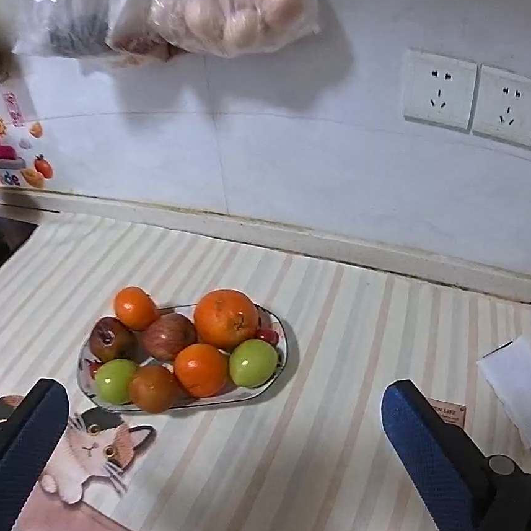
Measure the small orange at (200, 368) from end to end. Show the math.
True size: about 6.2 cm
Endpoints: (182, 350), (221, 389)
Size in pixels = sqrt((221 - 182)^2 + (389 - 350)^2) = 55 px
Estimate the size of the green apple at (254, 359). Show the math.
True size: about 5.5 cm
Endpoints: (254, 339), (254, 387)
Size in pixels = 387 - 339 = 48 px
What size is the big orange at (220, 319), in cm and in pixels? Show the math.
True size: about 7.7 cm
Endpoints: (194, 319), (258, 319)
Size in pixels = 258 - 194 = 64 px
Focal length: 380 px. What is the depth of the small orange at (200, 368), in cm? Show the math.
Depth = focal length * true size / size in pixels = 380 * 6.2 / 55 = 42.8 cm
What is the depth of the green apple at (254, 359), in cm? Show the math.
Depth = focal length * true size / size in pixels = 380 * 5.5 / 48 = 43.5 cm
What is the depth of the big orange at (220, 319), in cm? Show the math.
Depth = focal length * true size / size in pixels = 380 * 7.7 / 64 = 45.7 cm
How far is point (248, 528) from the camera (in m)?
0.329
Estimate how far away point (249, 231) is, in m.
0.630
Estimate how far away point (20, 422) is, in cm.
8.6
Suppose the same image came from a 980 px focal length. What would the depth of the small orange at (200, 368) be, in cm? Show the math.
Depth = focal length * true size / size in pixels = 980 * 6.2 / 55 = 110.5 cm
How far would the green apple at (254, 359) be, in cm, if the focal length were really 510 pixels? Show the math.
Depth = focal length * true size / size in pixels = 510 * 5.5 / 48 = 58.4 cm
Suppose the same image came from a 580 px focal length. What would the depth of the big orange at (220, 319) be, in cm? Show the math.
Depth = focal length * true size / size in pixels = 580 * 7.7 / 64 = 69.8 cm
